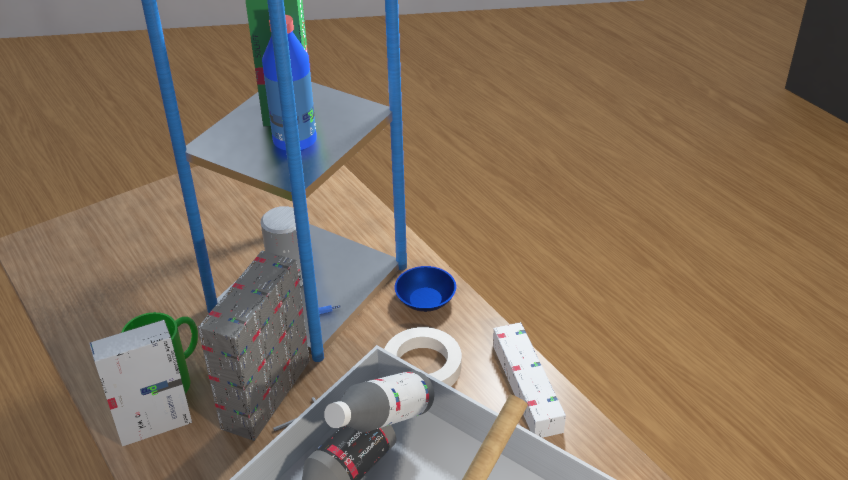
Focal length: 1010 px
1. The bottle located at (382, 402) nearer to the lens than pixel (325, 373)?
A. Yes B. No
A. Yes
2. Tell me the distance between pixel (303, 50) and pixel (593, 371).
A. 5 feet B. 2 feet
A. 5 feet
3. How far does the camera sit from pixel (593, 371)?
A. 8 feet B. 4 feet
A. 8 feet
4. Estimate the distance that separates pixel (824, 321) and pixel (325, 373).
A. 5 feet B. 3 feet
A. 5 feet
